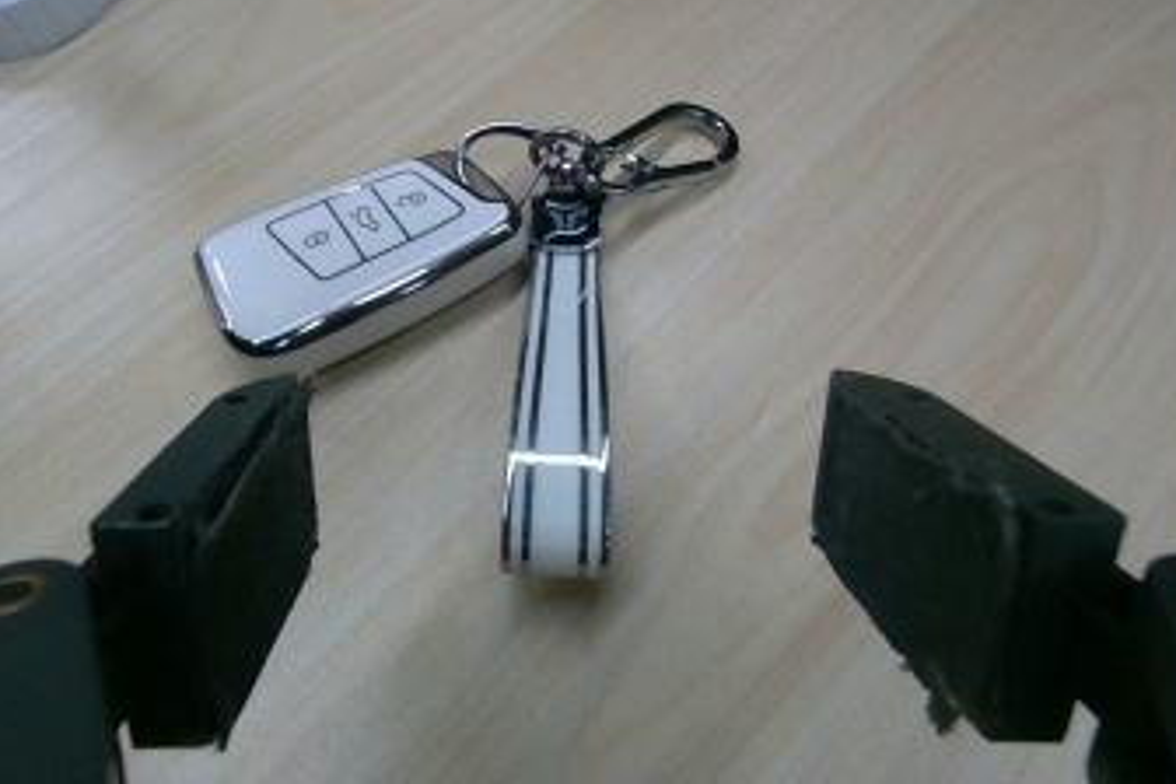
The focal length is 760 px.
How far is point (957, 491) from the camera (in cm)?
7.0
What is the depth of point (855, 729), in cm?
11.9
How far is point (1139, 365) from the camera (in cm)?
14.8
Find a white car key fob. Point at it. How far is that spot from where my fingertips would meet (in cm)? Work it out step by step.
Where the fingertips would meet: at (572, 414), depth: about 11.4 cm
White car key fob: at (334, 267), depth: about 15.2 cm
Ahead = object depth - fingertip depth = 15.2 - 11.4 = 3.8 cm
Right of the fingertips: about -4.4 cm
Down from the fingertips: about -2.7 cm
Straight-line distance = sqrt(ahead^2 + right^2 + down^2) = sqrt(3.8^2 + (-4.4)^2 + (-2.7)^2) = 6.4 cm
